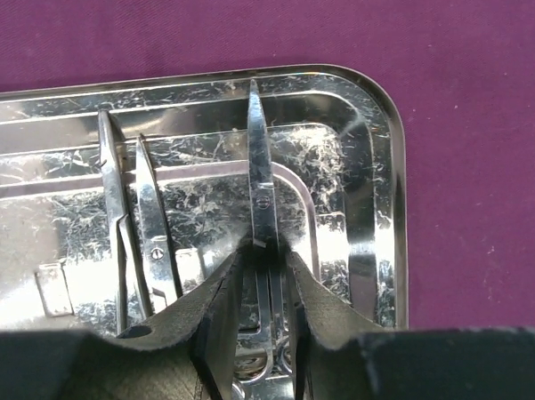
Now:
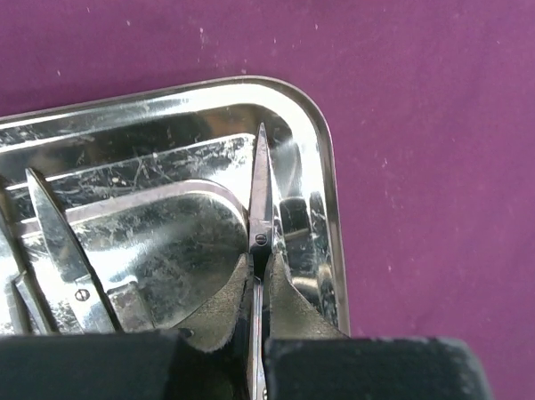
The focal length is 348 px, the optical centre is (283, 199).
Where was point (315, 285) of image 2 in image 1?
hidden
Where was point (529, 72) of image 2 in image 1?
out of view
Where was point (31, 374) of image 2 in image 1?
on the gripper
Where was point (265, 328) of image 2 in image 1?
on the gripper
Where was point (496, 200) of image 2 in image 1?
out of view
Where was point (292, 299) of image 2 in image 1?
on the gripper
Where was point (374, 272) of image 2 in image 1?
hidden
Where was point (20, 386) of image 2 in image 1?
on the gripper
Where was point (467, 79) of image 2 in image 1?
out of view
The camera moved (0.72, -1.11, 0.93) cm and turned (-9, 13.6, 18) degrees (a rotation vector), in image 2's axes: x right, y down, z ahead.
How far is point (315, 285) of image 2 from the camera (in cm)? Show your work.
In image 1: hidden, so can't triangulate
Estimated depth ≈ 17.1 cm
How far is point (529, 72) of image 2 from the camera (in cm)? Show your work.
In image 1: out of view, so can't triangulate
Estimated depth ≈ 18.0 cm
